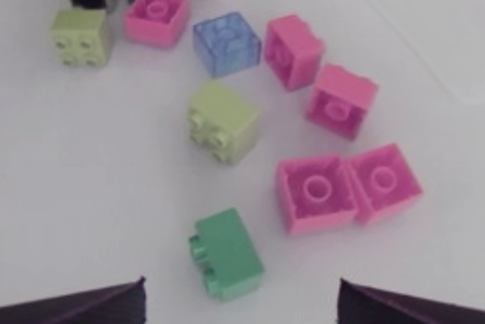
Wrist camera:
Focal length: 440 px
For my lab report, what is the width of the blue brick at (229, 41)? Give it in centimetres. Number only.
3.6
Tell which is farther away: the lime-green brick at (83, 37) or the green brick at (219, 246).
lime-green brick
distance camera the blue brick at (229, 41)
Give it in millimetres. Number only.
246
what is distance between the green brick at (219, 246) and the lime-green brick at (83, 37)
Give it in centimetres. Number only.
14.6
